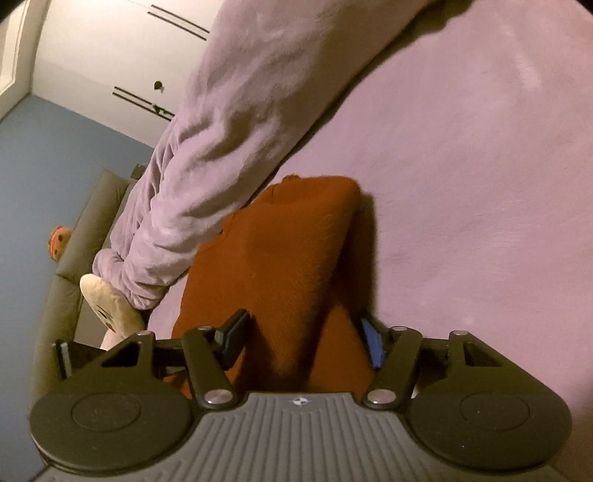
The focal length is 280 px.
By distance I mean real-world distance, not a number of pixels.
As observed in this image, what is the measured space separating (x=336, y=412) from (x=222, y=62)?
1.051 feet

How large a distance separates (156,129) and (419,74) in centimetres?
251.8

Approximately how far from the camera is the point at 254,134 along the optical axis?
289 mm

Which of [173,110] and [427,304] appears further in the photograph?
[173,110]

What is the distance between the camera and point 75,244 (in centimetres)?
129.9

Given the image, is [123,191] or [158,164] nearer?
[158,164]

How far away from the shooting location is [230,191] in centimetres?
34.4

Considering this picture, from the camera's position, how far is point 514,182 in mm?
97

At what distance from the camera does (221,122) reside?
292 mm

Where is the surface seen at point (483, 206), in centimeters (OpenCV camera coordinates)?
(8.5, -2.1, 10.8)

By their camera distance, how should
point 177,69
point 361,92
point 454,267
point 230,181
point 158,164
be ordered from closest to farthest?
point 454,267, point 361,92, point 230,181, point 158,164, point 177,69

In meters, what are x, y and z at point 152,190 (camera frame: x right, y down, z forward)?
(-0.374, -0.152, 0.615)

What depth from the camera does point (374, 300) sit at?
14.3 cm

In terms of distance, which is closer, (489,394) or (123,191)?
(489,394)

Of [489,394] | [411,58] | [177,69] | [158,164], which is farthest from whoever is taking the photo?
[177,69]

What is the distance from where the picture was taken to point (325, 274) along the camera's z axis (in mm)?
132

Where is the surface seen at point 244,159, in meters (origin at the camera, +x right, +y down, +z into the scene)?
(-0.066, -0.107, 0.311)

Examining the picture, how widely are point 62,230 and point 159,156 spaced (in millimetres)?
1394

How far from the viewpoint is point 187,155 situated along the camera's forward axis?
1.224 feet

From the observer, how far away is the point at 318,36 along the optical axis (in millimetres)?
193

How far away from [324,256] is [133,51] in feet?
7.715

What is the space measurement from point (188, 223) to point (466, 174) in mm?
389
